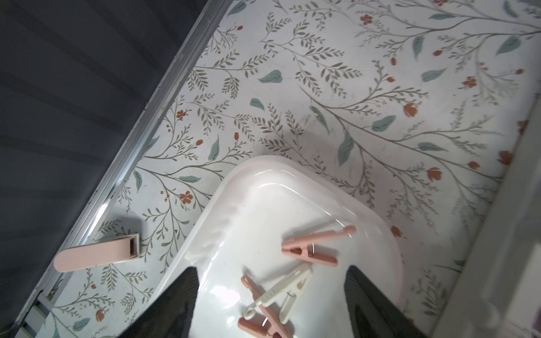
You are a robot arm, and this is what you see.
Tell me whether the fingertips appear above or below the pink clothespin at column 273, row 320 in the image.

above

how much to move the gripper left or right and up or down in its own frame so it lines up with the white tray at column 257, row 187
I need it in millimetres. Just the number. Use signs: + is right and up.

[-15, -29]

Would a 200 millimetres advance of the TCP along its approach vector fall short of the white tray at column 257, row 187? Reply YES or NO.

NO

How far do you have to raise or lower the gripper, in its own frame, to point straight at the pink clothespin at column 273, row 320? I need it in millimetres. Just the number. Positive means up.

-128

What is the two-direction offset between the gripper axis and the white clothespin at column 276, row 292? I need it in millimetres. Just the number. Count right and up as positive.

[6, -105]

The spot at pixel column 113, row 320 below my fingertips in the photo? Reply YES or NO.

YES

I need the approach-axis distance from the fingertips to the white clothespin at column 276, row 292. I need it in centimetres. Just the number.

5.7

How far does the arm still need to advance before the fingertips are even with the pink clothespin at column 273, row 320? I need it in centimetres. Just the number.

4.4

